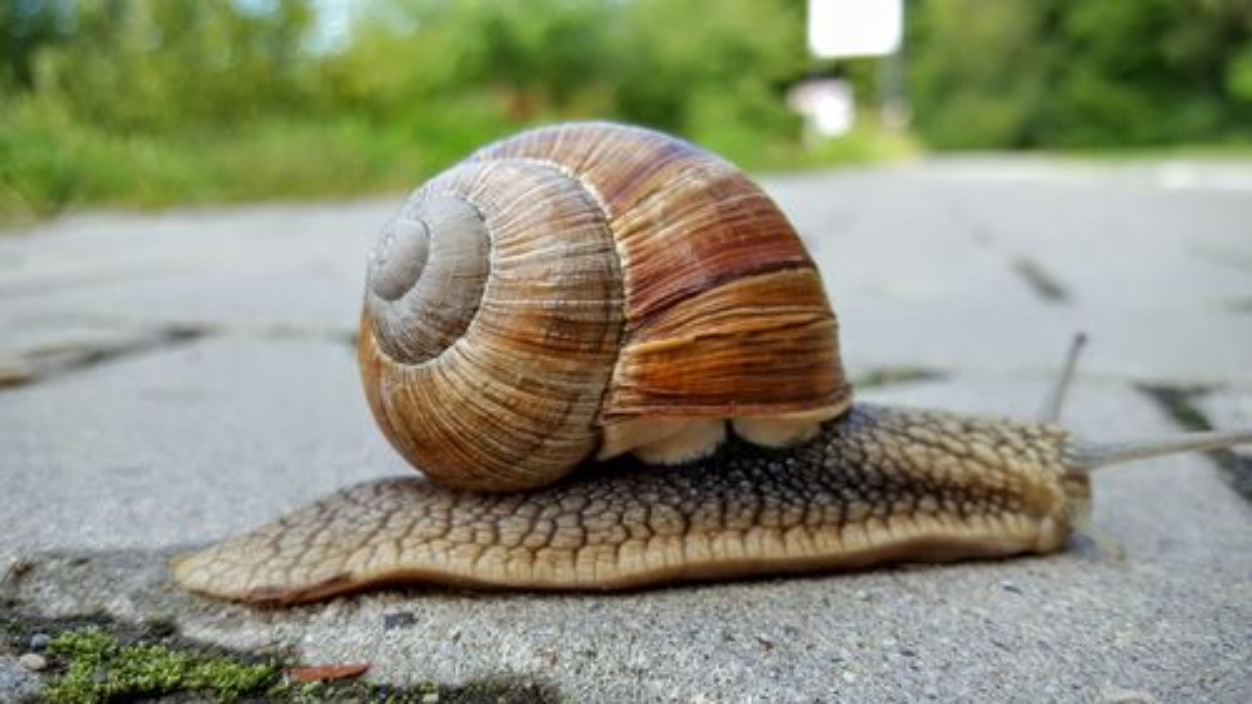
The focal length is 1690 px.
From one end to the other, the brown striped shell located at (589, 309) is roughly 3.9 cm.
